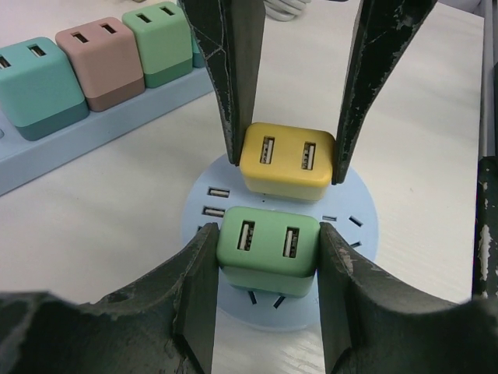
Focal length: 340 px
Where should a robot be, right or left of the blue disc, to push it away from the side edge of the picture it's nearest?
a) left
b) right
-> b
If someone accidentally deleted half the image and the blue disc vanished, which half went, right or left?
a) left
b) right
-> b
